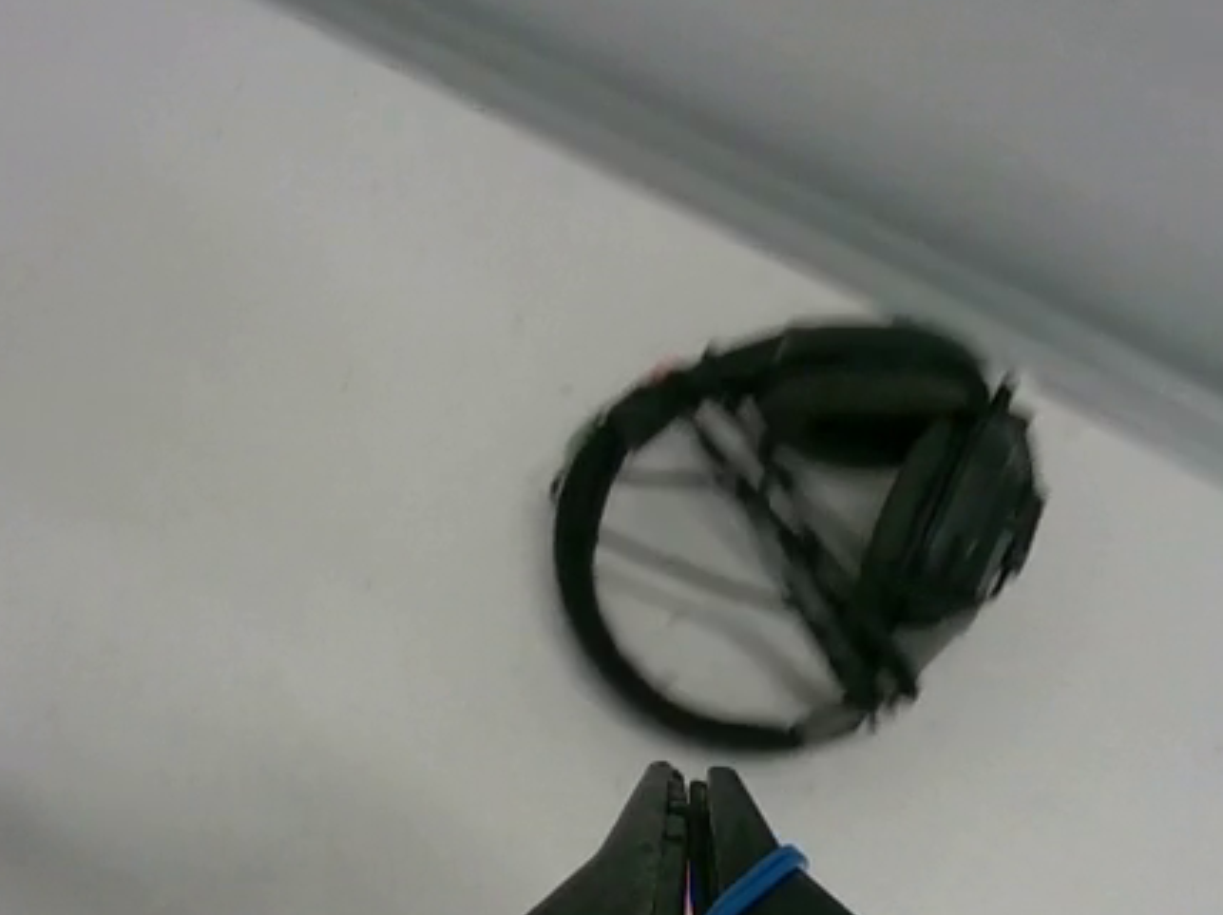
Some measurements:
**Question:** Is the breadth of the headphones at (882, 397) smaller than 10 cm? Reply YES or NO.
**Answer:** NO.

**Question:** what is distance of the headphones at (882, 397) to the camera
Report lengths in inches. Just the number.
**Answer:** 15.8

